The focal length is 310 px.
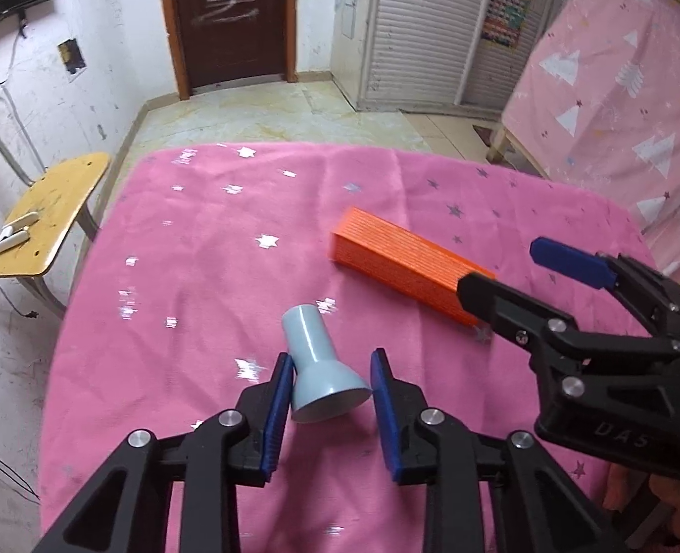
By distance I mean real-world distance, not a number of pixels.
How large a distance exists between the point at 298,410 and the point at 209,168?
19.4cm

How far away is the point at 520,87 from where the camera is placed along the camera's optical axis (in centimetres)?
115.3

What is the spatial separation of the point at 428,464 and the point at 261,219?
0.167 meters

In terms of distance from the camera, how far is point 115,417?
0.112m

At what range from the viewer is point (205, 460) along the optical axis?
0.188 ft

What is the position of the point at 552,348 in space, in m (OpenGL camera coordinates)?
(0.069, -0.023, -0.079)

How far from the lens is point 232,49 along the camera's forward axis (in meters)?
1.640

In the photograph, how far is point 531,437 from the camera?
6.2cm

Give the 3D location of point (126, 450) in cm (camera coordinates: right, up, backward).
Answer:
(-5.4, -4.4, -5.3)

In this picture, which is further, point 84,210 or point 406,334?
point 84,210

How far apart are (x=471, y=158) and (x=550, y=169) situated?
1.711ft

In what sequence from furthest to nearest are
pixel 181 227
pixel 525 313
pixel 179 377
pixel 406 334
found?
pixel 181 227, pixel 406 334, pixel 179 377, pixel 525 313

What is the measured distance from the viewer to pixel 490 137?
1.634 meters

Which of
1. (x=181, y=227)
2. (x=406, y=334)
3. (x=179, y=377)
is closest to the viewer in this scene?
(x=179, y=377)

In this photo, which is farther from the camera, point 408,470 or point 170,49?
point 170,49

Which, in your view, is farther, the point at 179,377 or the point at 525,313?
the point at 179,377

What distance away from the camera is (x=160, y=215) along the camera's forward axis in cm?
18.5

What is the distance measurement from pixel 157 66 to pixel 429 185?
93.19 inches

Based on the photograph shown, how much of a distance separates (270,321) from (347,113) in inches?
74.20

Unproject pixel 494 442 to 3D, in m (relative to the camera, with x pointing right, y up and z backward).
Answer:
(0.045, -0.047, -0.069)

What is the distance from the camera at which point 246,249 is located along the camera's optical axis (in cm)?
17.4

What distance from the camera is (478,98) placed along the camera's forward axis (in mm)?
1821

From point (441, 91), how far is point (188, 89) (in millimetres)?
1819
